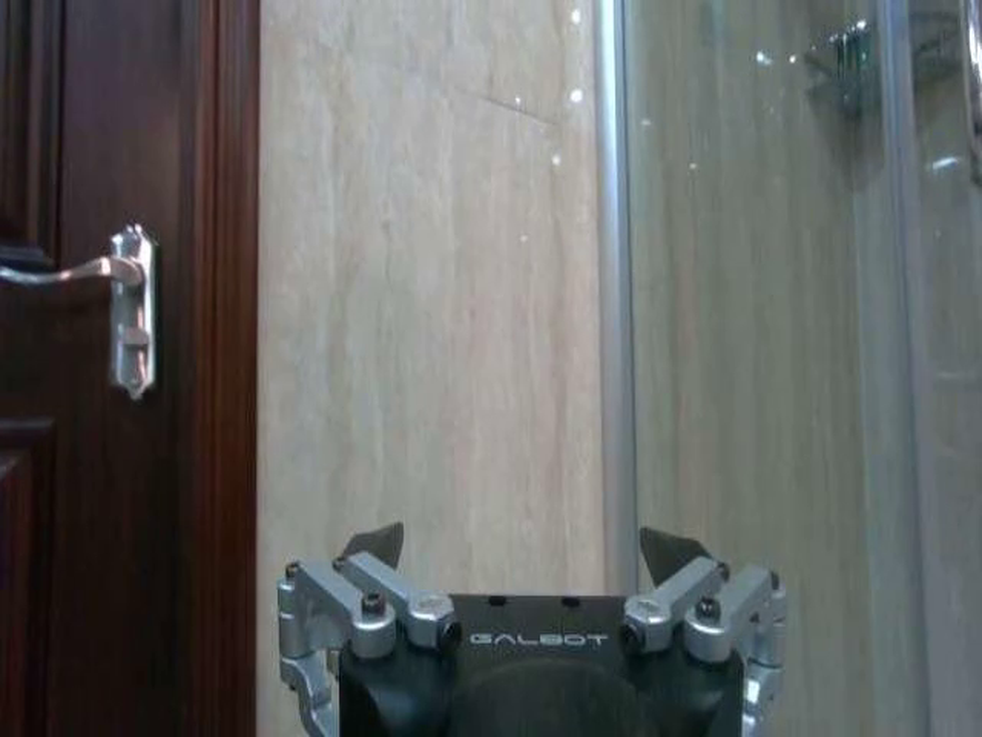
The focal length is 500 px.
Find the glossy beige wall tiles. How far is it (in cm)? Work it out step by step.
Location: (445, 232)
Endpoints: (258, 368), (599, 368)
Size in pixels = 599 - 258 = 341 px
Real size ≈ 49.5 cm
Depth = focal length × real size / size in pixels = 500 × 49.5 / 341 = 72.6 cm
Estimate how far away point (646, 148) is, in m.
0.785
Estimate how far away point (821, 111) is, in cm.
55.8
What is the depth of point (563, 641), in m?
0.126
